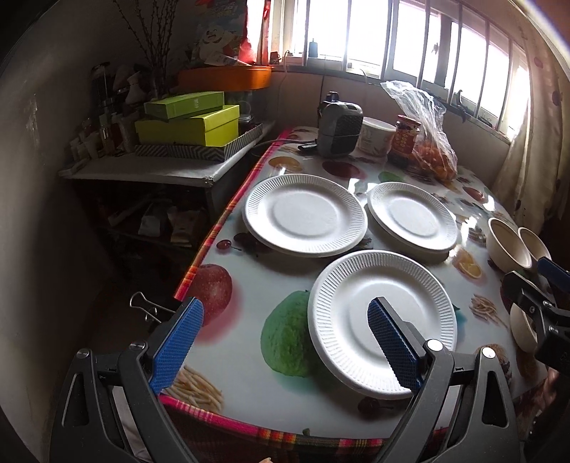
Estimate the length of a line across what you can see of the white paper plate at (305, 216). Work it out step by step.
Real size ≈ 17.0 cm
Opposite edges: (244, 206), (367, 224)
Size in the image = √((367 − 244)² + (224 − 206)²) = 124 px
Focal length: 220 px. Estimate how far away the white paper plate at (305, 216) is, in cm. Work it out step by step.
Distance = focal length × real size / size in the image = 220 × 17.0 / 124 = 30.2 cm
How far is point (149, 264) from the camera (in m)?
0.853
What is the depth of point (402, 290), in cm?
22.4
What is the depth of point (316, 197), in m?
0.336
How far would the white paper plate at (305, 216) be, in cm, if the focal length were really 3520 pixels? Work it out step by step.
Distance = focal length × real size / size in the image = 3520 × 17.0 / 124 = 482.6 cm
